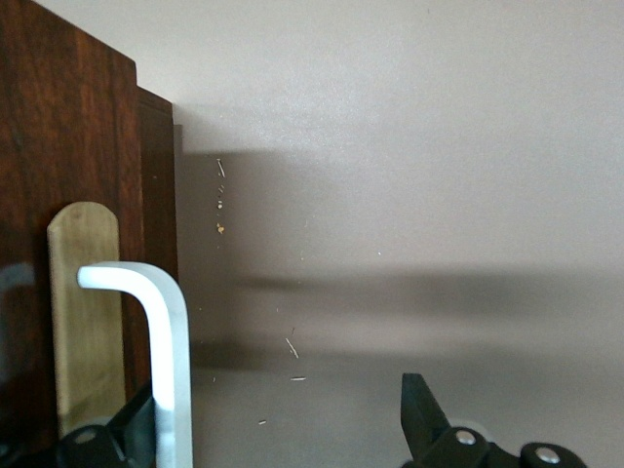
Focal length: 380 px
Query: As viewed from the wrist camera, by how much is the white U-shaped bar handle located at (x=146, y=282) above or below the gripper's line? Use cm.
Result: 5.2 cm up
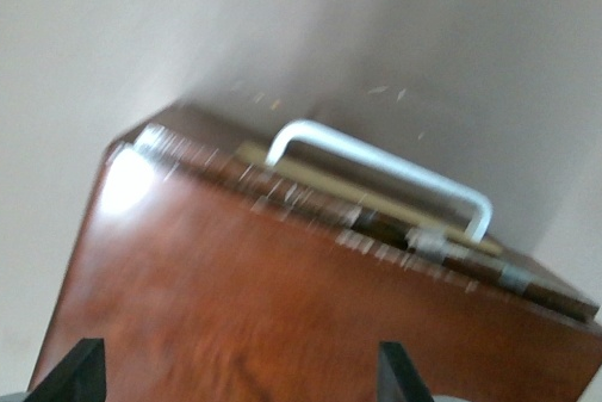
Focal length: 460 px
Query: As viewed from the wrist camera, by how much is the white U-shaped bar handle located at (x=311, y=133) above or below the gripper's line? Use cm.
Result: 8.0 cm up
